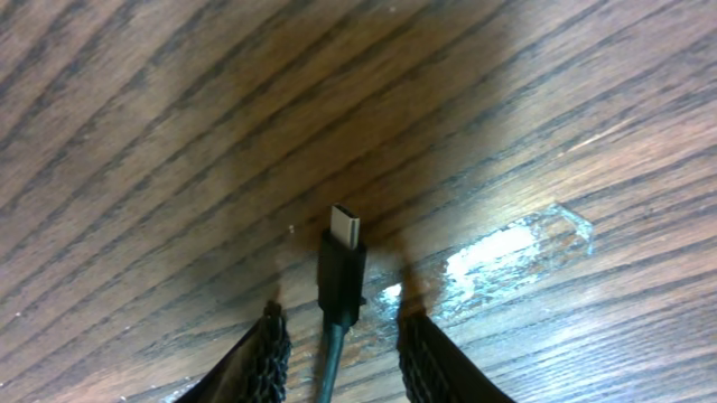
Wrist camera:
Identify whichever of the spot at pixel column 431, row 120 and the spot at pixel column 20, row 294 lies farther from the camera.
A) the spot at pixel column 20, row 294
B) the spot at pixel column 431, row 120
A
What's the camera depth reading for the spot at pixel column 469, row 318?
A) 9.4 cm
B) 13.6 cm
A
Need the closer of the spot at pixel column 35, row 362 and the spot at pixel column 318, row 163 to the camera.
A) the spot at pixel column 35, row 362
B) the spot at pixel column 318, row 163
B
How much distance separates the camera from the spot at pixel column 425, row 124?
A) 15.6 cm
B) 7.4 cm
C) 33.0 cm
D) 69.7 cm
B
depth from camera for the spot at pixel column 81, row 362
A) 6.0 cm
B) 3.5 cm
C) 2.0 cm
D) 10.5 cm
D
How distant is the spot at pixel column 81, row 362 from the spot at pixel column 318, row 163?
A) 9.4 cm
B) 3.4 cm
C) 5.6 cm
A
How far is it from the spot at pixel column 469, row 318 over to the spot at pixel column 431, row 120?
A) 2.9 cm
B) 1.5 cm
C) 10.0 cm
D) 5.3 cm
D
